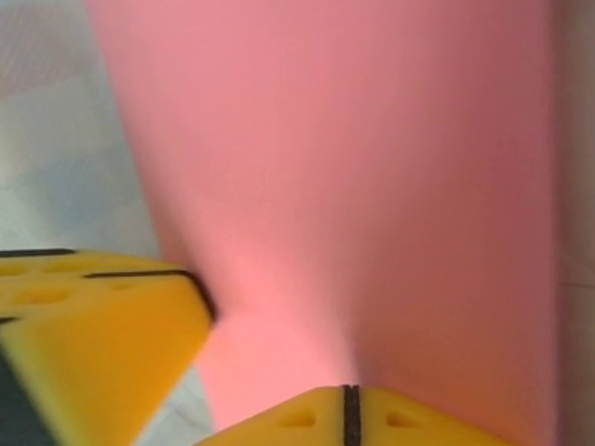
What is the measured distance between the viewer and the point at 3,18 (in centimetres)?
15.2

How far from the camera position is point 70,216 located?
0.591ft

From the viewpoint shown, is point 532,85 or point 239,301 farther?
point 239,301

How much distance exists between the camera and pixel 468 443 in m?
0.070

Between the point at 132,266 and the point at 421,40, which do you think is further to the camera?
the point at 132,266

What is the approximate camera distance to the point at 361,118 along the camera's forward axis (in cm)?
7.8

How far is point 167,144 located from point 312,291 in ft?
0.138

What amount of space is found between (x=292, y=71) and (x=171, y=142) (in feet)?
0.137

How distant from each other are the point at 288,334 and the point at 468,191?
0.057 m

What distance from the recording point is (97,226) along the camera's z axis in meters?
0.166

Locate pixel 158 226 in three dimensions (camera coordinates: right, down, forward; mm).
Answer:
(-31, 1, 139)

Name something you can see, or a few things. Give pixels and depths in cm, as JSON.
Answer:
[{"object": "pink sheet", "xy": [352, 105], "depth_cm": 7.8}]

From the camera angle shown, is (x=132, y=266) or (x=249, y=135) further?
(x=132, y=266)

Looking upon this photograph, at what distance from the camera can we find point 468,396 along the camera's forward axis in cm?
8.6

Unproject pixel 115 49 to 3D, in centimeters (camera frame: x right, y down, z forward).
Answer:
(-3.5, -3.4, 11.7)

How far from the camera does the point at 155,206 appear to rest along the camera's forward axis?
13.5 centimetres

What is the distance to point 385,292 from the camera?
0.294 ft

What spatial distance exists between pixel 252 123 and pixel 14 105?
108 millimetres
